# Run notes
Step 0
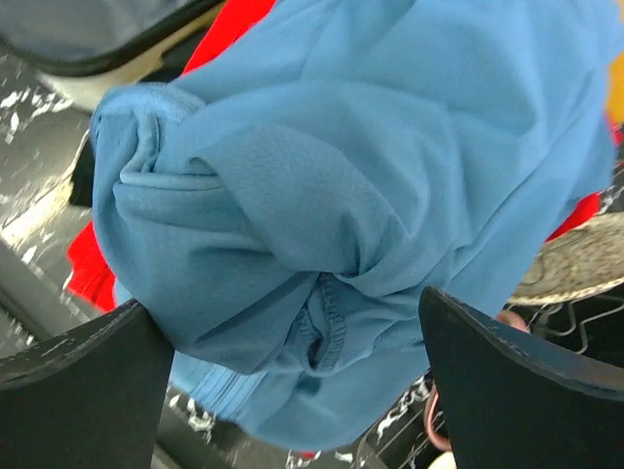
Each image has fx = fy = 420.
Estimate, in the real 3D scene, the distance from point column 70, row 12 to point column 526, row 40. 37.0cm.
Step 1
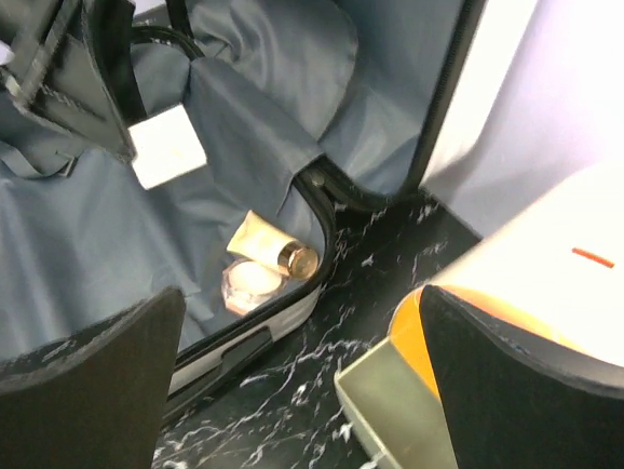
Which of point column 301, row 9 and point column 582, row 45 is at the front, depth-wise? Point column 582, row 45.
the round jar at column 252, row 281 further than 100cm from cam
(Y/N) N.
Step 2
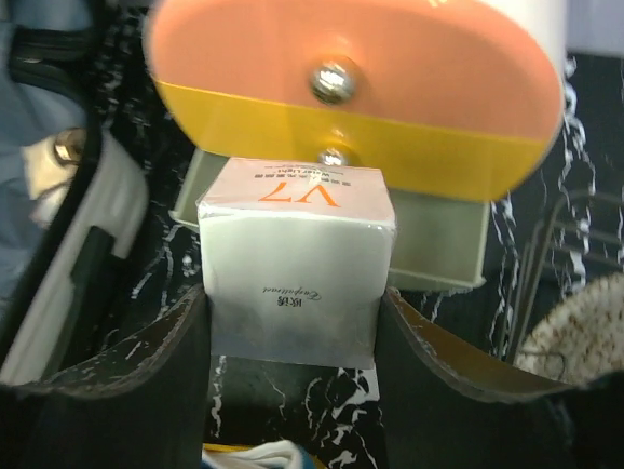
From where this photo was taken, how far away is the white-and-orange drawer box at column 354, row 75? 19.8cm.
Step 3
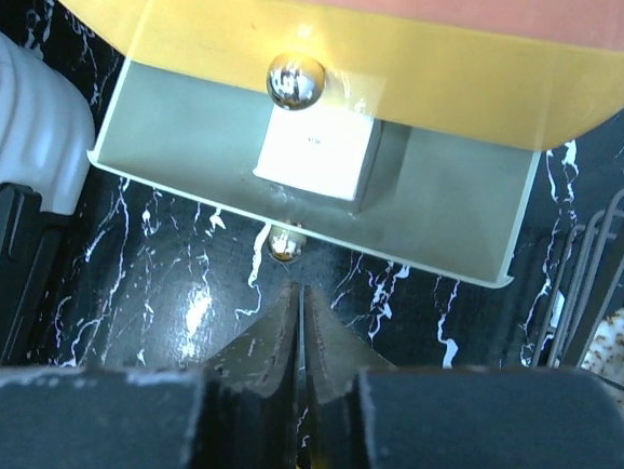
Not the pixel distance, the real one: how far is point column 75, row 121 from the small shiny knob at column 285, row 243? 18.7cm.
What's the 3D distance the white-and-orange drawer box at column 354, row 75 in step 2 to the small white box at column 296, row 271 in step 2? 11.7cm.
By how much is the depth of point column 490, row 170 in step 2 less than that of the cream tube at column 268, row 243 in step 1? 15.9cm.
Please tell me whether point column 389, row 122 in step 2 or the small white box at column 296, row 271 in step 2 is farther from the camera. Point column 389, row 122 in step 2.
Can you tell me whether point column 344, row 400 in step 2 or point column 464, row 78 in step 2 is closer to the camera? Point column 464, row 78 in step 2.
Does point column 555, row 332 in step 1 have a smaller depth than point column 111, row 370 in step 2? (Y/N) N.
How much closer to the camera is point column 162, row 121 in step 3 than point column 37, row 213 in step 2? 14.1cm.
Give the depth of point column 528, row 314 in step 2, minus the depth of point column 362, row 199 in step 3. 6.1cm.
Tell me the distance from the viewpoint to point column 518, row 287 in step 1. 22.6cm.
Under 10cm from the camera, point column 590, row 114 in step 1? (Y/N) N.
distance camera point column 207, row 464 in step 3 3.1cm.
